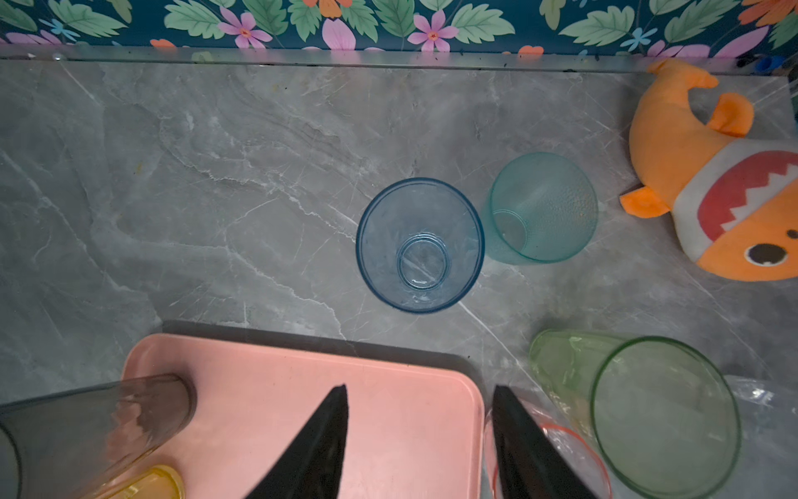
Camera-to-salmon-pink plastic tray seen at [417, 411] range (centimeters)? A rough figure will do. About 29 cm.
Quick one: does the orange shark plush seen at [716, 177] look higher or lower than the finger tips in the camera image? The orange shark plush seen at [716, 177] is higher in the camera image.
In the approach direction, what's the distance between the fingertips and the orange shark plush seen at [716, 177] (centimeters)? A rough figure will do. About 19 cm.
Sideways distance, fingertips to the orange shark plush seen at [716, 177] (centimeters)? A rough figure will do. For the orange shark plush seen at [716, 177]: 27 cm to the right.
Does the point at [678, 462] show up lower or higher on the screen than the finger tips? The point at [678, 462] is lower in the image.
